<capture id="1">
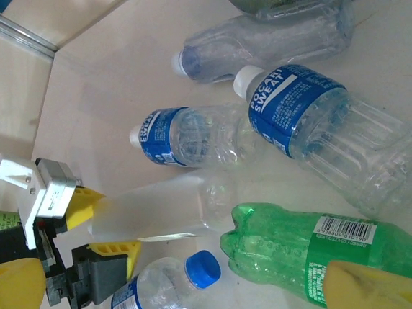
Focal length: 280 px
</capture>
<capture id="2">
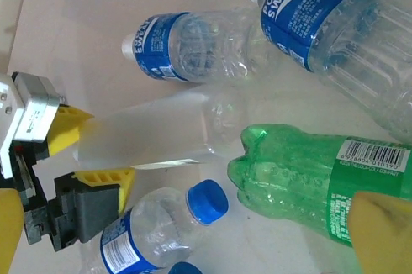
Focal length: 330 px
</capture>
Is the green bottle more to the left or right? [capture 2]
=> right
